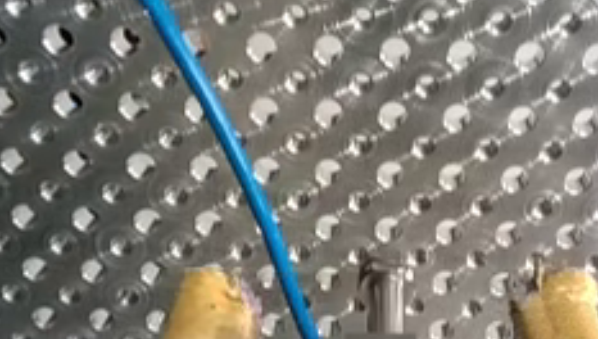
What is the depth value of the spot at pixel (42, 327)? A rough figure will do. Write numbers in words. twenty-eight centimetres
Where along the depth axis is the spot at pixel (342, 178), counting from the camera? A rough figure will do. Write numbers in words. twenty-five centimetres
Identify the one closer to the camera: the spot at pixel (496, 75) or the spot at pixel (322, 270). the spot at pixel (496, 75)
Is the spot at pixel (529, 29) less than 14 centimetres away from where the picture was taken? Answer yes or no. no
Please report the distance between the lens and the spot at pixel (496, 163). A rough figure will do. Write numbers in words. twenty-four centimetres
